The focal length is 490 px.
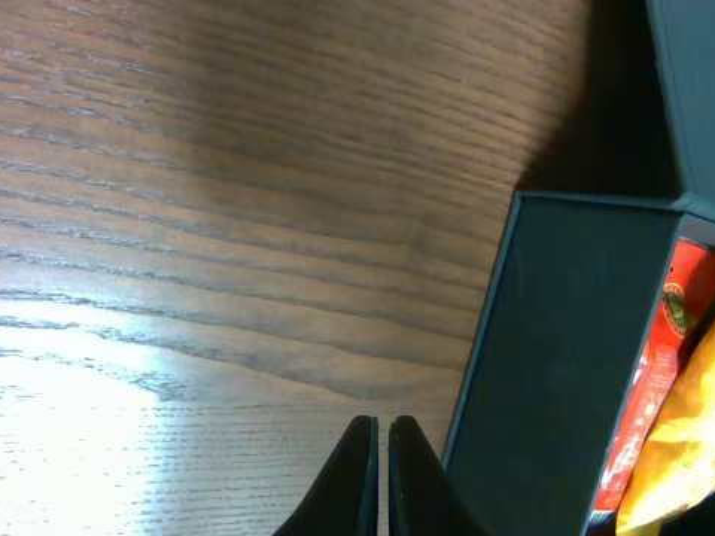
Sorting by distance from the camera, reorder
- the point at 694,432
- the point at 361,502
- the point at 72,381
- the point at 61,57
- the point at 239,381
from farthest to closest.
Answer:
the point at 694,432
the point at 239,381
the point at 72,381
the point at 61,57
the point at 361,502

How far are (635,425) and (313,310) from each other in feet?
0.517

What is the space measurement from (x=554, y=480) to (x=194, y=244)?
0.156 meters

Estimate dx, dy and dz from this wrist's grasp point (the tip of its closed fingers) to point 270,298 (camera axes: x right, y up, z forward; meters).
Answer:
(-0.037, 0.022, 0.095)

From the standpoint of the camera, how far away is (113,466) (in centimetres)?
18.4

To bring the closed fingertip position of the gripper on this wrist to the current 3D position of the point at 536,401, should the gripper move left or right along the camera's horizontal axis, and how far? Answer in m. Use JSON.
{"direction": "right", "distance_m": 0.067}

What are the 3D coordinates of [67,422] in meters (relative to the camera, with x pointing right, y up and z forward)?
(-0.103, -0.055, 0.176)

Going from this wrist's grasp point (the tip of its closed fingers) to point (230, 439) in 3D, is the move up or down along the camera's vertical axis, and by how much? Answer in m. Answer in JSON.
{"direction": "down", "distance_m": 0.036}

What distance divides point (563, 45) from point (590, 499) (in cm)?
18.5

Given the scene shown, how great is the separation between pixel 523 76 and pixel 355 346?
138 millimetres

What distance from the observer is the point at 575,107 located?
8.60 inches

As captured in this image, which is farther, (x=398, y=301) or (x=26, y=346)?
(x=398, y=301)

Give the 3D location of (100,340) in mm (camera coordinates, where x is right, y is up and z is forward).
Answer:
(-90, -25, 173)

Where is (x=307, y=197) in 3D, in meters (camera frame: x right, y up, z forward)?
(-0.019, 0.027, 0.187)

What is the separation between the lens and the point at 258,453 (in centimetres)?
20.3

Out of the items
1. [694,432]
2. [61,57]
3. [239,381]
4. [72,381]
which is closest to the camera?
[61,57]

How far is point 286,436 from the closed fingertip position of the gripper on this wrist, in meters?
0.121

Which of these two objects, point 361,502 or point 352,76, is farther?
point 352,76

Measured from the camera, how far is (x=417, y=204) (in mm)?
202

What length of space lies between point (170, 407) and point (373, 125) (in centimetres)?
13.3

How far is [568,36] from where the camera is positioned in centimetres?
21.0

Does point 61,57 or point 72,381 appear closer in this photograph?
point 61,57

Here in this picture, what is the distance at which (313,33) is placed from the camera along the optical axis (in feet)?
0.574

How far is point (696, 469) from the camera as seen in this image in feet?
0.730

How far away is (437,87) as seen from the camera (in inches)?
7.65

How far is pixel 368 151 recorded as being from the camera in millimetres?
191

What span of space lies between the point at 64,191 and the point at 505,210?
172 mm
